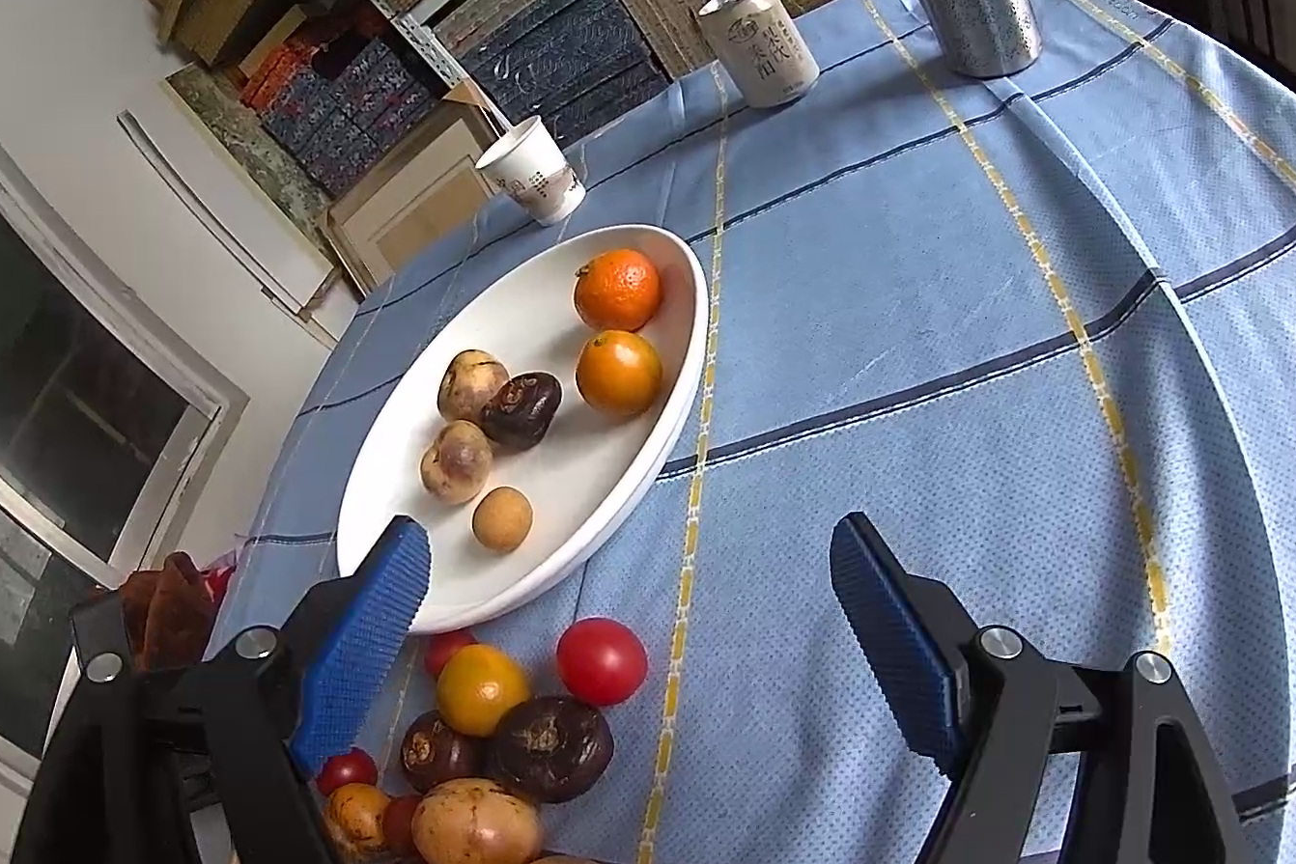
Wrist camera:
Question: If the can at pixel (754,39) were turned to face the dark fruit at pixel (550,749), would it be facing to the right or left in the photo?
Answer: left

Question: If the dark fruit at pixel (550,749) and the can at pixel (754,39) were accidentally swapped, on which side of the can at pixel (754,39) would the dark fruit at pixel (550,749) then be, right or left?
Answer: right

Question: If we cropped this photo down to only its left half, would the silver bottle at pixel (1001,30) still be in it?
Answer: no

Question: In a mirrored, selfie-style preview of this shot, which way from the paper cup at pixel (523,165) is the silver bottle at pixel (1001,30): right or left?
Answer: left

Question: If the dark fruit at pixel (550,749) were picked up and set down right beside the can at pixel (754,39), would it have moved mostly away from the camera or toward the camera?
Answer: away from the camera

